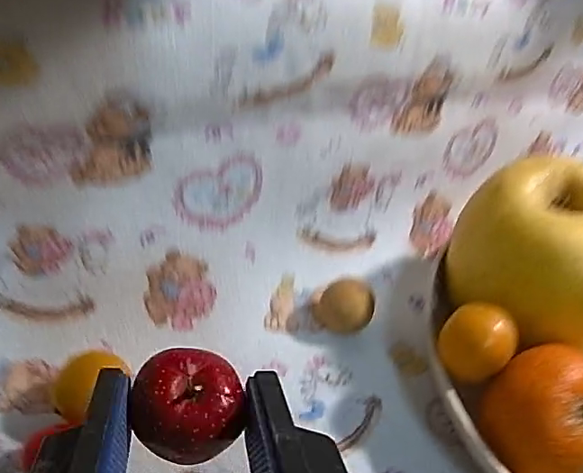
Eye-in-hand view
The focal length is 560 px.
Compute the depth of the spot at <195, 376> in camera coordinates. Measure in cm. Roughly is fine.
11 cm
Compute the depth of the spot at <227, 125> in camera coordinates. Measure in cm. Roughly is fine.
20 cm
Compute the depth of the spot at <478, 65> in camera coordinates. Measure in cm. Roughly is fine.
23 cm
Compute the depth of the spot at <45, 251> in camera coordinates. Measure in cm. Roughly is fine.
19 cm
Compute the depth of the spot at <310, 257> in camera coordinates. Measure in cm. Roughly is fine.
25 cm
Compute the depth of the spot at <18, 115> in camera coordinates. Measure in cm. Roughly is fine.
15 cm
